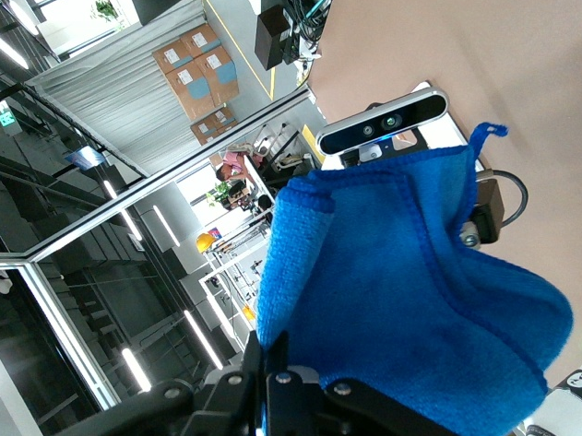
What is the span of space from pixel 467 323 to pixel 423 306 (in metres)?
0.020

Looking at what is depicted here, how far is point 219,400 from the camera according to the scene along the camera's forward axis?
4.13 inches

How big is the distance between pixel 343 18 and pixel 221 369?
0.963 meters

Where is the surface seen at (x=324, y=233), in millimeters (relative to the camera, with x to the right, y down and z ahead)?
(14, 7, 150)

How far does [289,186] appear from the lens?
0.504ft

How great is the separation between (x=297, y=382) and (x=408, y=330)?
0.073 metres

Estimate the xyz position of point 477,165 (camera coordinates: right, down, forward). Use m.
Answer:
(0.389, -0.110, 0.741)

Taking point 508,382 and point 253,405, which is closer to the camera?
point 253,405

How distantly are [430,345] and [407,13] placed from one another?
0.720m

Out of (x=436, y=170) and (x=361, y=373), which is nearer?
(x=361, y=373)

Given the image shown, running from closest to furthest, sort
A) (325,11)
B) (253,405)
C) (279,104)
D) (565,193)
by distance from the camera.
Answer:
(253,405), (565,193), (325,11), (279,104)

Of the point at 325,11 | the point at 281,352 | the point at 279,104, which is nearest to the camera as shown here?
the point at 281,352

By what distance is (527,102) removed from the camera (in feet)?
1.851

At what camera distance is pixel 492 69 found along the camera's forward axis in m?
0.589

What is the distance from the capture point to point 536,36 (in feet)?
1.628

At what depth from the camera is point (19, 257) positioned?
117.1 cm

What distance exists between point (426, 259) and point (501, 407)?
6.8 cm

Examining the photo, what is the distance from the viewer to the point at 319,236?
0.149m

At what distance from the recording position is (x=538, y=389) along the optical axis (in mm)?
149

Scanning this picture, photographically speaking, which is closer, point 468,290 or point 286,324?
point 286,324

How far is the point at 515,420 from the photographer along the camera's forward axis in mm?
146

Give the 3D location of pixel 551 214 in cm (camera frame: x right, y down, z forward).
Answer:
(47.1, -0.7, 63.9)
